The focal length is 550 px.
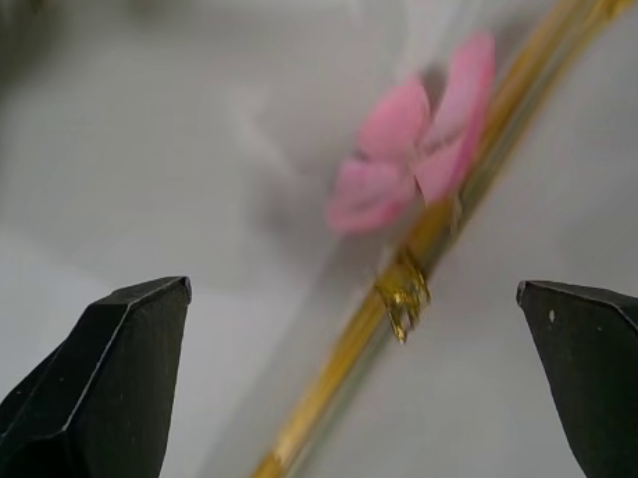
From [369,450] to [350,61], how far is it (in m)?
0.103

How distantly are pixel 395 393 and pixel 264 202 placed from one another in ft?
0.201

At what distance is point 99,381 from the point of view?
0.208 feet

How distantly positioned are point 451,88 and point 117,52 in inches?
3.30

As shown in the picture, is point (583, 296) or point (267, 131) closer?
point (583, 296)

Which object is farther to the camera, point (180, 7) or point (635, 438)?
point (180, 7)

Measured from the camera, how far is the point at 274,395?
0.149 meters

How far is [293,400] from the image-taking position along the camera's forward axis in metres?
0.148

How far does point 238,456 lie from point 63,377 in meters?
0.098

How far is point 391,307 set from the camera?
5.40 inches

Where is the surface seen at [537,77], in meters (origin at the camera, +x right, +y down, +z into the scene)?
(0.052, -0.038, 0.130)

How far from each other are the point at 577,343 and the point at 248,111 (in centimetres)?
9.4

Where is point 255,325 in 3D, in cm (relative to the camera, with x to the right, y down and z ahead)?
(-1.7, 2.3, 14.7)

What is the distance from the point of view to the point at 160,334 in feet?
0.290

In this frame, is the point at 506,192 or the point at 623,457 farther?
the point at 506,192

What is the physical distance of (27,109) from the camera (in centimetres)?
14.2

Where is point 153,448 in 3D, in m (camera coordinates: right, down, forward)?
(-0.025, 0.031, 0.080)

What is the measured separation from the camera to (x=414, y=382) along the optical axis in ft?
0.473

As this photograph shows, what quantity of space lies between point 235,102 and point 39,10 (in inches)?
2.17

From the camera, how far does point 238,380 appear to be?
5.87 inches

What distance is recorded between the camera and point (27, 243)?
14.9cm
